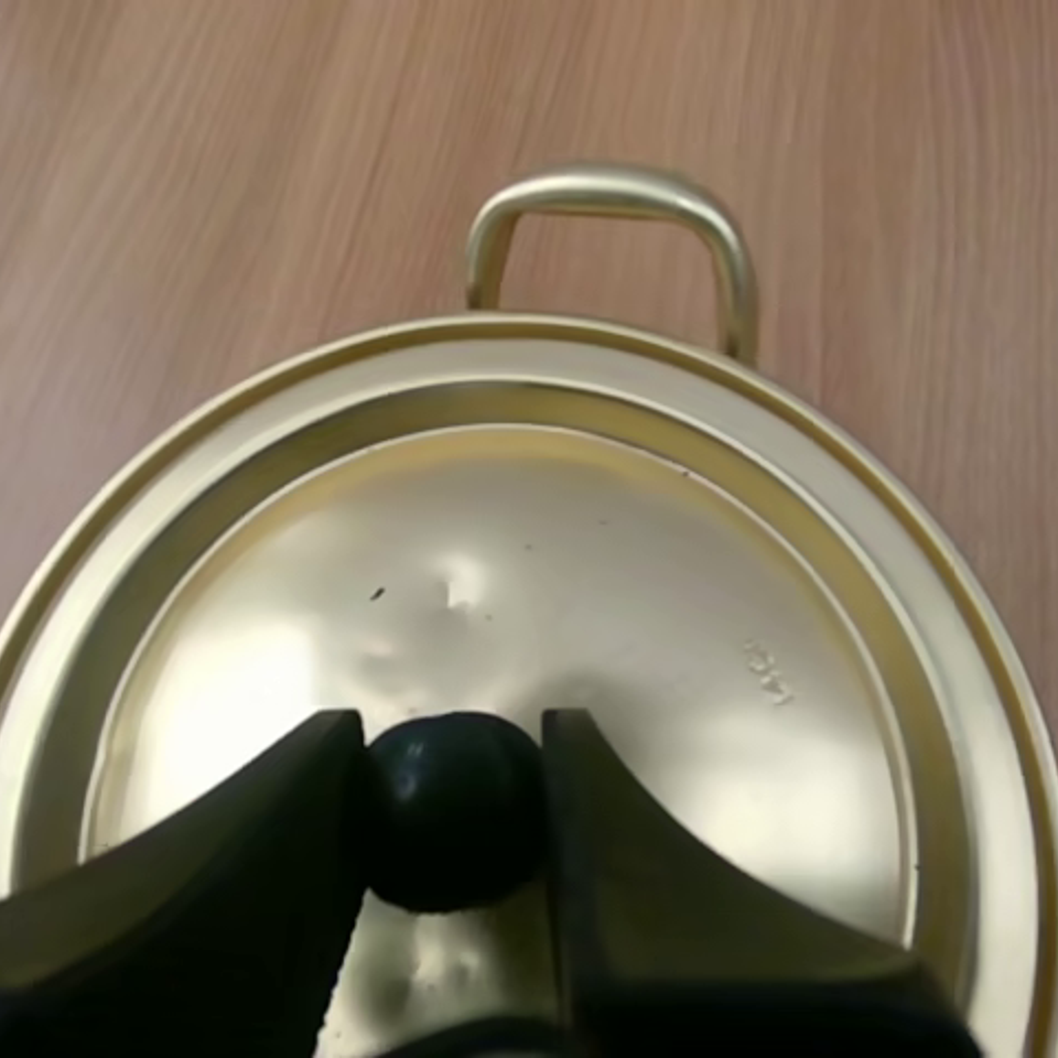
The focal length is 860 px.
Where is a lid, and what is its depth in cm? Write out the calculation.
Location: (514, 516)
Edge pixels: (28, 588), (1038, 718)
Size in the image = √((1038 − 28)² + (718 − 588)²) = 1018 px
True size ≈ 15.8 cm
Distance from the camera = focal length × true size ÷ size in the image = 860 × 15.8 ÷ 1018 = 13.3 cm
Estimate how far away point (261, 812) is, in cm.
8.7
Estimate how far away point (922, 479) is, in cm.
21.0
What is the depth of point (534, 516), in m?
0.143
